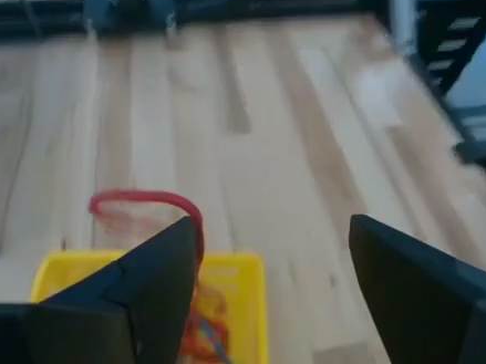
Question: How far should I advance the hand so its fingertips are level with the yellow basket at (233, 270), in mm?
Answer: Something like 127 mm.

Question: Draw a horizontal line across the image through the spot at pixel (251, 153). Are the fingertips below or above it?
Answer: The fingertips appear below the spot at pixel (251, 153) in the image.

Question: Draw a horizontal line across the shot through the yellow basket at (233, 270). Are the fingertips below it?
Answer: No.

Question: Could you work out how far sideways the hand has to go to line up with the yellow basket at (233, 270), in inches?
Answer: 0.8 in left.

